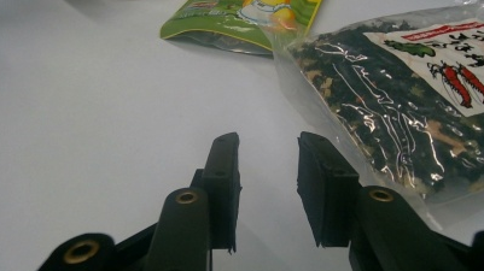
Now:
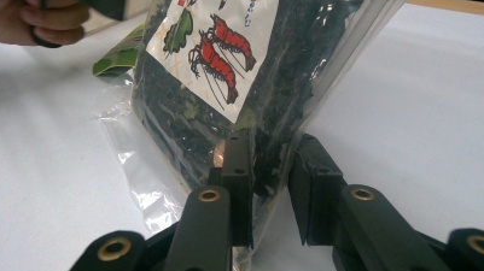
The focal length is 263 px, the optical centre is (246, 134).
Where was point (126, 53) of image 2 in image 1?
[199, 18]
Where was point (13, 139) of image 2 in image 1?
[102, 95]
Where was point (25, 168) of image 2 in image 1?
[127, 122]
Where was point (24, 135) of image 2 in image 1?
[112, 93]
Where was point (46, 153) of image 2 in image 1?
[142, 110]
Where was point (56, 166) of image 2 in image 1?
[157, 123]
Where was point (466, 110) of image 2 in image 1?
out of view
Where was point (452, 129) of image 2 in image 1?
out of view
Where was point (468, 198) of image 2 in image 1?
out of view
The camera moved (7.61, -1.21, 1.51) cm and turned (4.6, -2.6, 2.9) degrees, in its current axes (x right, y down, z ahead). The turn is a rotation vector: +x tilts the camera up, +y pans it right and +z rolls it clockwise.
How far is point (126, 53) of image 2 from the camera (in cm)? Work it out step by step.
Same point in image 1: (199, 18)
Lens distortion: small
Corrected for the turn = (199, 18) rotated by (-4.6, 2.6, -2.9) degrees = (207, 45)
Shift in x = 207 - 126 = 81 px
Pixels from centre = 207 - 246 = -39 px
Depth = (focal length · move right - pixels from centre · move ahead) / shift = (263 · 7.61 - (-39) · 1.51) / 81 = (2001.43 - (-58.89)) / 81 = 2060.32 / 81 = 25.4 cm
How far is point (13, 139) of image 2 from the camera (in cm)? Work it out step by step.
Same point in image 1: (102, 95)
Lens distortion: small
Corrected for the turn = (102, 95) rotated by (-4.6, 2.6, -2.9) degrees = (117, 124)
Shift in x = 117 - 13 = 104 px
Pixels from centre = 117 - 246 = -129 px
Depth = (focal length · move right - pixels from centre · move ahead) / shift = (263 · 7.61 - (-129) · 1.51) / 104 = (2001.43 - (-194.79)) / 104 = 2196.22 / 104 = 21.1 cm
